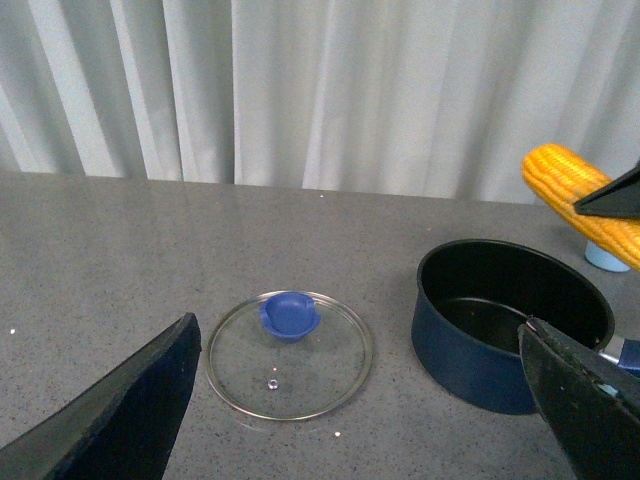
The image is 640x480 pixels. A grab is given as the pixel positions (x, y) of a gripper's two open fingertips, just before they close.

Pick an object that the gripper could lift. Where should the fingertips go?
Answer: [[570, 362], [592, 383]]

